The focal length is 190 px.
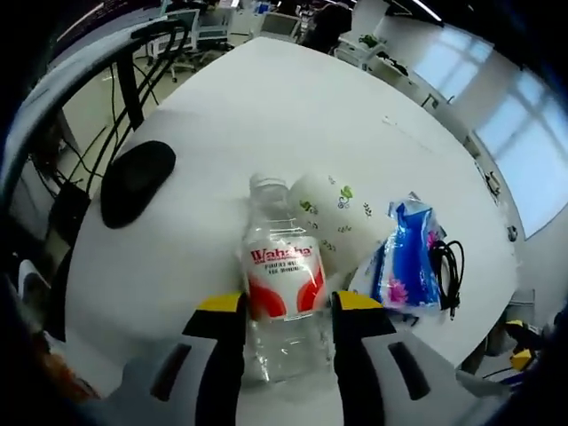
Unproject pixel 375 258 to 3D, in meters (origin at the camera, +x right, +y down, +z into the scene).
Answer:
(0.088, 0.048, 0.173)

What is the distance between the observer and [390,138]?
35.2cm

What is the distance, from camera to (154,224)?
0.459 feet

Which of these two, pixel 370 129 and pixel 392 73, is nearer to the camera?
pixel 370 129

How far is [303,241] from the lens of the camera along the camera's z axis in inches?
4.24

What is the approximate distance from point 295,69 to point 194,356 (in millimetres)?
571

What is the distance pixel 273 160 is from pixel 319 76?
0.390 metres

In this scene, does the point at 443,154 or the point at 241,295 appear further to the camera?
the point at 443,154

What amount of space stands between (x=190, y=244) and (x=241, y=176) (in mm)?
88

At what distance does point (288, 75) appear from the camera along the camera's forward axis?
366 millimetres

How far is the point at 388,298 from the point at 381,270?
0.030 m

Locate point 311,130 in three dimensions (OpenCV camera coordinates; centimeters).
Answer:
(3.3, -12.2, 26.6)

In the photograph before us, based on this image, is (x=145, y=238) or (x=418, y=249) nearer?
(x=145, y=238)

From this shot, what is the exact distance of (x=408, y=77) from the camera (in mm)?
2077

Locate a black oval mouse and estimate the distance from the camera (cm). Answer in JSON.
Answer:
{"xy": [135, 182], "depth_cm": 12.9}

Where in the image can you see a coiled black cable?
[448,272]

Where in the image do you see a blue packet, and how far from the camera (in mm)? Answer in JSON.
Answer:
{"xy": [408, 266], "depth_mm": 167}

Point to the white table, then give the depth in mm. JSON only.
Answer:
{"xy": [292, 115], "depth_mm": 273}

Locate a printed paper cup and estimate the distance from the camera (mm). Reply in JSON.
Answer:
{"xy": [335, 216], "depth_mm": 126}

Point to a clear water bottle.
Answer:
(284, 284)

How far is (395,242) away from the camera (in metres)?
0.181

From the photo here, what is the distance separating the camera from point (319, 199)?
13.0cm

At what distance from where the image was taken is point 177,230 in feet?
0.476
